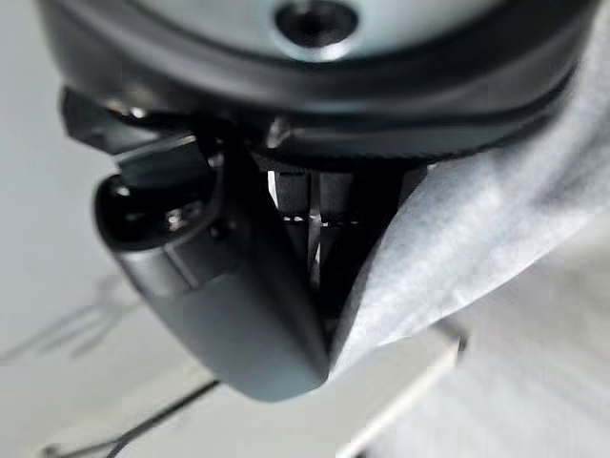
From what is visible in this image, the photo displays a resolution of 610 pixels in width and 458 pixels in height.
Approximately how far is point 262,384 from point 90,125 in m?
0.086

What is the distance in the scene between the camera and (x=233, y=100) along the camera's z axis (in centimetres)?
5.6

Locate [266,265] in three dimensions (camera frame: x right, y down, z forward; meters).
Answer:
(-0.010, 0.007, 0.075)

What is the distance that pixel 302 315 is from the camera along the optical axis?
88 millimetres

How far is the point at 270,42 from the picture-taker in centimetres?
5.2

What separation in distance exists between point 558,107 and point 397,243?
0.061 m

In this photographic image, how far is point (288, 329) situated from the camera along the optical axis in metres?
0.086

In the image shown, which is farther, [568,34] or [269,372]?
[269,372]

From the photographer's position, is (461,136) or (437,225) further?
(437,225)

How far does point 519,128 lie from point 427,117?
30 mm

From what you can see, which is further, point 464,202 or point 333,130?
point 464,202

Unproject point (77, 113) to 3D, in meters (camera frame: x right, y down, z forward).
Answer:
(-0.048, -0.027, 0.061)

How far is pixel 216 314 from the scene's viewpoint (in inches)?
2.97

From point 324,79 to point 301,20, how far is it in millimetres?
10

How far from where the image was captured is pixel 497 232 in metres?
0.116

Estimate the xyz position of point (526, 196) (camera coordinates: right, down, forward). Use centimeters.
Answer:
(9.3, -1.8, 12.1)

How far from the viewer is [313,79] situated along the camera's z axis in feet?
0.181

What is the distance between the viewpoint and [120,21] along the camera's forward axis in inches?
1.89

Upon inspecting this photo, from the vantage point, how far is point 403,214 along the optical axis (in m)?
0.099

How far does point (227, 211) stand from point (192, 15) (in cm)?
3.6

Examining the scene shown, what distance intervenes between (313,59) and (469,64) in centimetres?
3.0
